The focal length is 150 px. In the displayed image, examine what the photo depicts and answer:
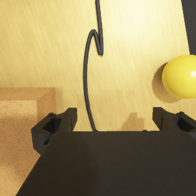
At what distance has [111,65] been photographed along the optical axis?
211 mm

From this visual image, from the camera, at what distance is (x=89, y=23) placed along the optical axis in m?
0.196

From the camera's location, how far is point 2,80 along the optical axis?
22.4cm

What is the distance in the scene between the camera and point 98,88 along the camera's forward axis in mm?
222

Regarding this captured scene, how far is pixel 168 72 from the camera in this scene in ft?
0.577

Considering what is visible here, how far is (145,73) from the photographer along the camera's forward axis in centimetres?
21.3

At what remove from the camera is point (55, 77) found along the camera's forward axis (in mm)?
220

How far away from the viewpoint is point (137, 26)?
194 millimetres

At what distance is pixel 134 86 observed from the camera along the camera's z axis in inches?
8.63
